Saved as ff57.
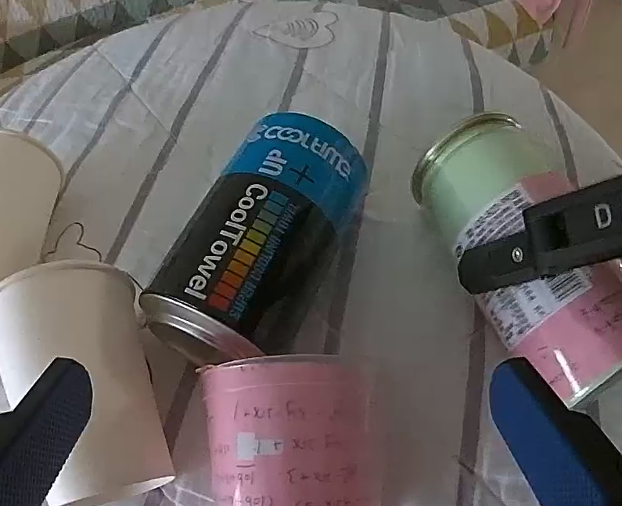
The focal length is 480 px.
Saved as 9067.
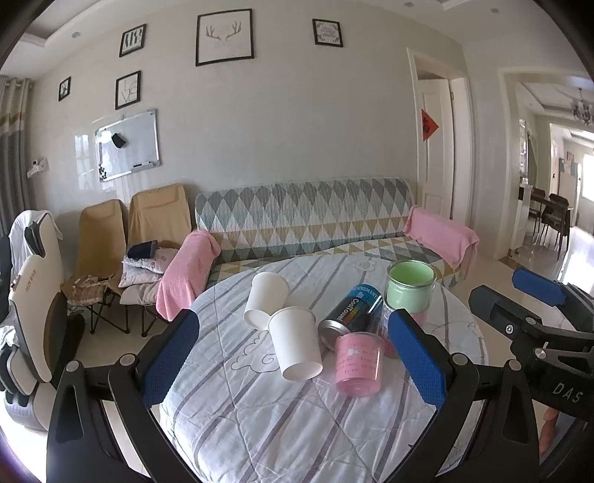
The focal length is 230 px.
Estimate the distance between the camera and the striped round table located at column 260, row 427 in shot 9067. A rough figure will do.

Approximately 8 inches.

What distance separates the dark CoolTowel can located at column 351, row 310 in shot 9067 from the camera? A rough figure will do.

Approximately 12 inches.

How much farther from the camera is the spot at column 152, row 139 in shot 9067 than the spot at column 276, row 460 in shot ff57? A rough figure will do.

45 inches.

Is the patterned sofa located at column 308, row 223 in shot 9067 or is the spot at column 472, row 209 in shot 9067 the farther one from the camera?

The spot at column 472, row 209 in shot 9067.

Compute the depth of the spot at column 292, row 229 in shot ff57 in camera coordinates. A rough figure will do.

Approximately 8 inches.

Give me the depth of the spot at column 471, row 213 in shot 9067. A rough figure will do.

Approximately 80 inches.

